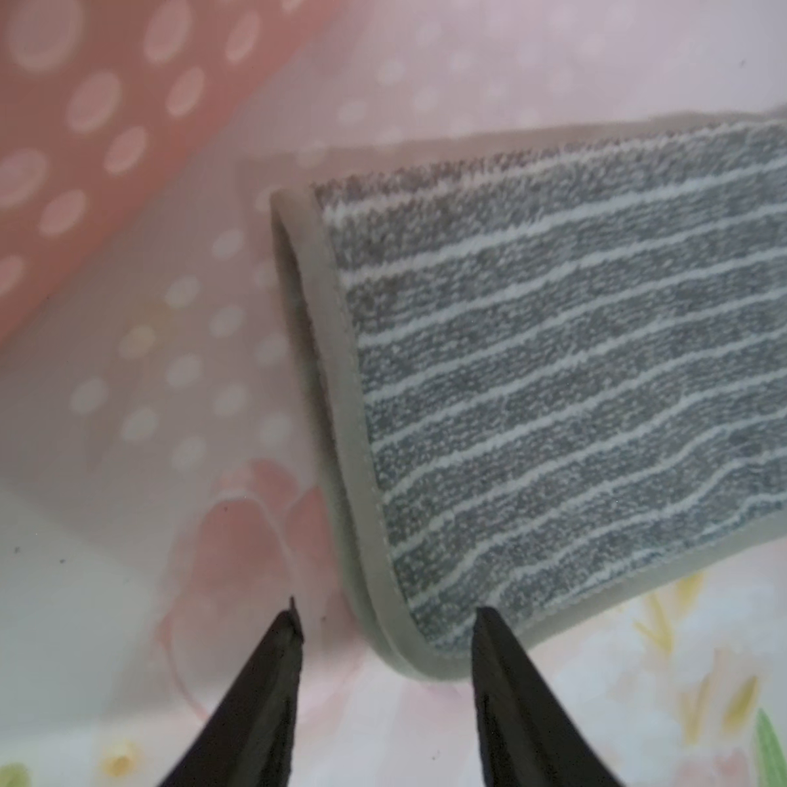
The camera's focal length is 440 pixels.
**How far are the pincers' tips from the dishcloth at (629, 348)? Report lengths in mm. No need to be exact.**
The fingertips are 101 millimetres from the dishcloth.

